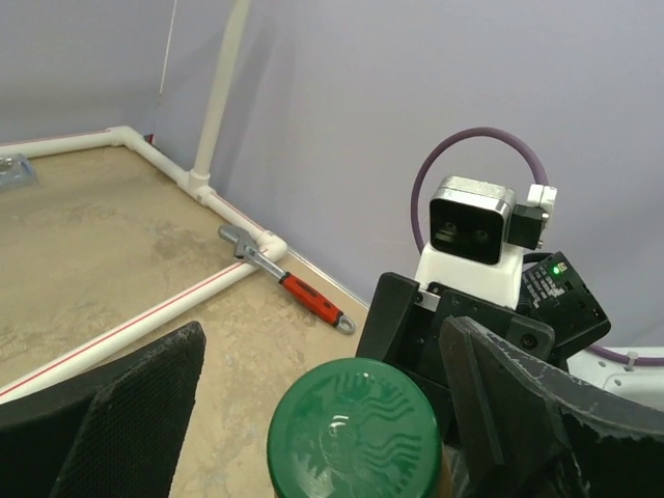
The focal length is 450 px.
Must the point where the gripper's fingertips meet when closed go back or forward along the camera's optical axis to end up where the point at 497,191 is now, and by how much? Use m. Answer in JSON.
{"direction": "forward", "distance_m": 0.087}

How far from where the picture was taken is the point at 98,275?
588mm

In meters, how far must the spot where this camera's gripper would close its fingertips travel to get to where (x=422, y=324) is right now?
0.109

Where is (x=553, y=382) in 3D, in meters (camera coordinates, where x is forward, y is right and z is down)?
(0.089, 0.045, 0.027)

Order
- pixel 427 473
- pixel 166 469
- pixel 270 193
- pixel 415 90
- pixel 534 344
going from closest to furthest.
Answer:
pixel 427 473 < pixel 166 469 < pixel 534 344 < pixel 415 90 < pixel 270 193

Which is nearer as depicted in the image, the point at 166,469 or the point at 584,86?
the point at 166,469

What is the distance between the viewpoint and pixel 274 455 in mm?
103

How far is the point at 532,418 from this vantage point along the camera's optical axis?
3.19 inches

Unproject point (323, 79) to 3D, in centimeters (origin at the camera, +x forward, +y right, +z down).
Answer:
(69.8, -1.3, -26.4)

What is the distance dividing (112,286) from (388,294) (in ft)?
1.506

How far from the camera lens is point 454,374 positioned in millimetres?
133

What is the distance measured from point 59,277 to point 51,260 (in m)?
0.030

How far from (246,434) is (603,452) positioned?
48.6 cm

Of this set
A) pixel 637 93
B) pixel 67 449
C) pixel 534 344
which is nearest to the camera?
pixel 67 449

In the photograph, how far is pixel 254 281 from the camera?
2.249 feet

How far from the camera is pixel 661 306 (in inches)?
21.97

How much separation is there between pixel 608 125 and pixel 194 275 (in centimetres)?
57.6

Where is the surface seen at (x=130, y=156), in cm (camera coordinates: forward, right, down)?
(82.5, -36.4, -16.8)

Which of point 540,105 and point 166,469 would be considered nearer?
point 166,469

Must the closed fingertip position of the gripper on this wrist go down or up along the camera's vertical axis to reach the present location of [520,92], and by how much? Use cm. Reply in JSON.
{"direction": "up", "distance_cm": 22.5}

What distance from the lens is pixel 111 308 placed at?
556 millimetres

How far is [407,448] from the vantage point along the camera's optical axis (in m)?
0.096

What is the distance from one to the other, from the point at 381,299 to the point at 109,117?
0.769 m

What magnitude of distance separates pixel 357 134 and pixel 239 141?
9.74 inches

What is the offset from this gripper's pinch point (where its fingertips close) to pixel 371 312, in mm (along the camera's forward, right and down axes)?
(99, 22, 10)

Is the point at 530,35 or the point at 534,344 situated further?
the point at 530,35

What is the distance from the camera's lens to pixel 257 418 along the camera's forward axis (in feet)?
1.683
